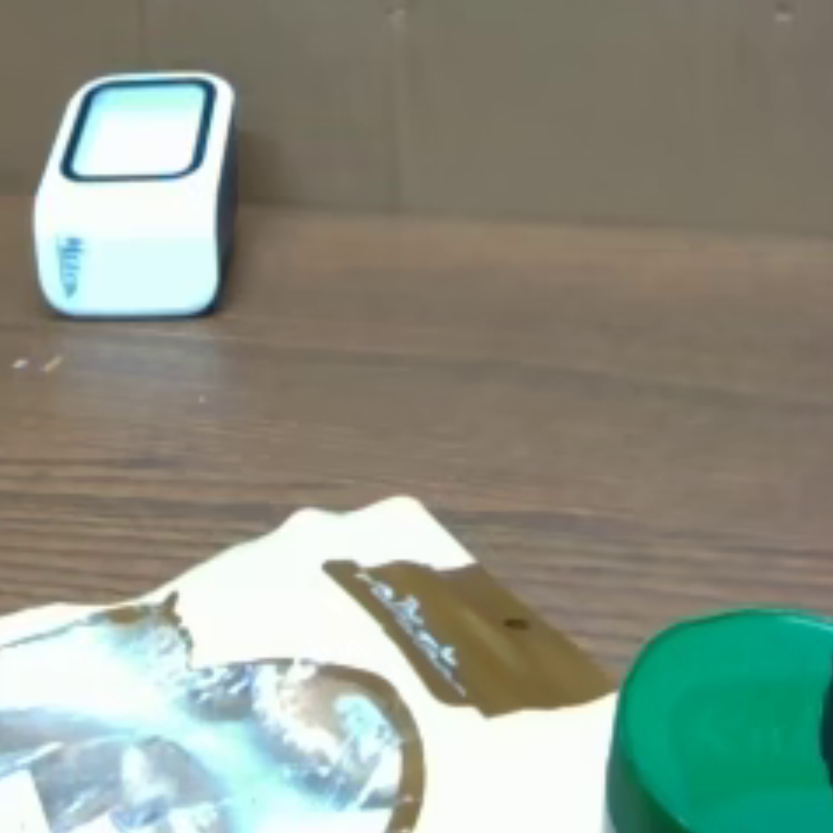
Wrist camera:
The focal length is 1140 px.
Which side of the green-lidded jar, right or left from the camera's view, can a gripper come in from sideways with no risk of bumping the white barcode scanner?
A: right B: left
A
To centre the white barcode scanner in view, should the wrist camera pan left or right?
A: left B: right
A
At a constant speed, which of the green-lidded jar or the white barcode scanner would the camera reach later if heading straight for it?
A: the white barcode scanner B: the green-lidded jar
A
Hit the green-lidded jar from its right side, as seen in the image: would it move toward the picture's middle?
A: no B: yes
B
